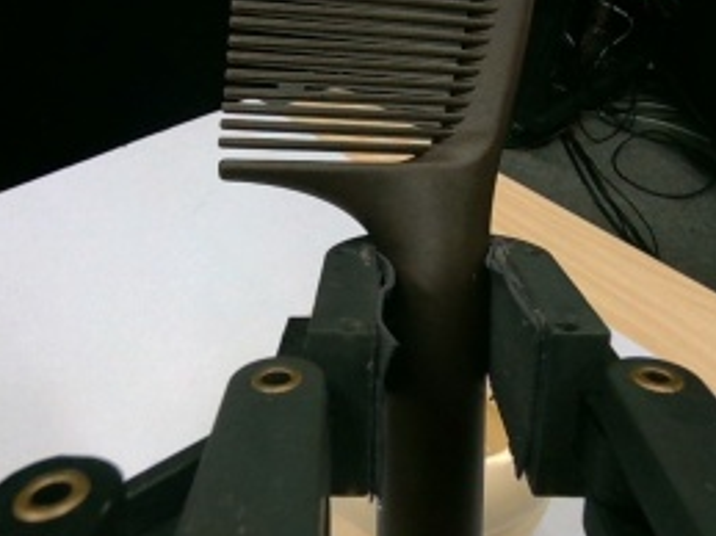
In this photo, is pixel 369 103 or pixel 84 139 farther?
pixel 84 139

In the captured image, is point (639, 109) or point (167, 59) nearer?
point (167, 59)

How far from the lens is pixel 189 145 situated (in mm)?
467

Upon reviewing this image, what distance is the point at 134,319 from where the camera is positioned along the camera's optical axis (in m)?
0.341

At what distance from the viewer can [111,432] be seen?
289 mm

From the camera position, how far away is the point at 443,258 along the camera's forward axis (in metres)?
0.082

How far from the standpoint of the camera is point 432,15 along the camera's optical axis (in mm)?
79

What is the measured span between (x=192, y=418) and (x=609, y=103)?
5.759 feet

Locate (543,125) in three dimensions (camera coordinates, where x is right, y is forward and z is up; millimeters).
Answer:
(488, 1550, 375)

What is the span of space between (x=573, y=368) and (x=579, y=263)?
35.4 centimetres

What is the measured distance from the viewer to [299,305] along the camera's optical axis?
1.137 ft

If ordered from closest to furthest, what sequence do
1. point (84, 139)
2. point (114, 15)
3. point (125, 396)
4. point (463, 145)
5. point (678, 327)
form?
point (463, 145) < point (125, 396) < point (678, 327) < point (114, 15) < point (84, 139)

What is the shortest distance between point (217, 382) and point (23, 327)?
11.8 centimetres

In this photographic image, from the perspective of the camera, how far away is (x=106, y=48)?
64.3 cm

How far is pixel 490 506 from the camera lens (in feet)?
0.581

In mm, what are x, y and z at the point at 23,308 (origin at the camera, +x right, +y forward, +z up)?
(-188, 346, -22)

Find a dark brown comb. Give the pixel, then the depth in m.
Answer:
(407, 73), 0.081 m

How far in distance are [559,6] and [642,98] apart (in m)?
0.523
